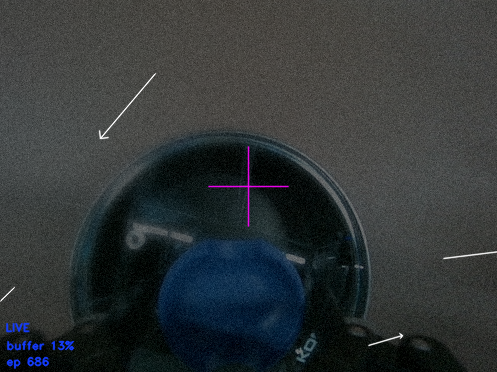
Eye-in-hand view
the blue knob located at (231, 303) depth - 5 in
